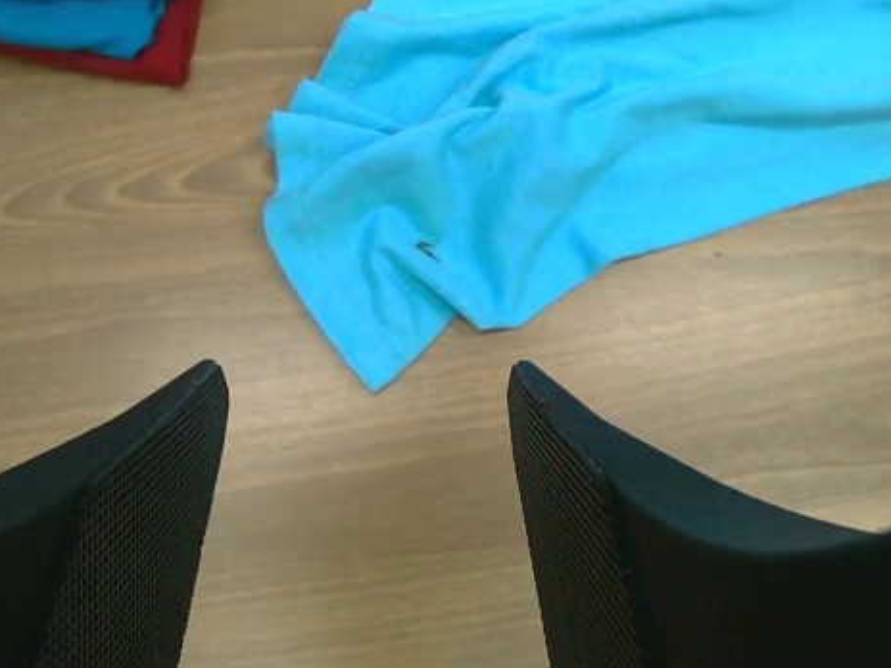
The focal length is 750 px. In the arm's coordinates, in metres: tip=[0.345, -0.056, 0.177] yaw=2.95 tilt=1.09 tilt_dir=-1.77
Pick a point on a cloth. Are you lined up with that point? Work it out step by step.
Cloth: pixel (540, 112)
Going straight down, the gripper lands at: (369, 415)
Error right in the picture ≈ 0.067 m
Error up in the picture ≈ 0.117 m
Picture right, in the arm's axes = (cos(yaw), sin(yaw)) = (cos(2.95), sin(2.95)) = (-0.982, 0.190)
Picture up, in the arm's axes = (-sin(yaw), cos(yaw)) = (-0.190, -0.982)
Move = error right * picture right + error up * picture up = 0.067 * (-0.982, 0.190) + 0.117 * (-0.190, -0.982) = (-0.088, -0.102) m
Target = tip + move = (0.345, -0.056) + (-0.088, -0.102) = (0.257, -0.158) m
Distance to move = sqrt((-0.088)^2 + (-0.102)^2) = 0.135 m
Lined up (within 0.02 m)? 0.135 >= 0.02, so no
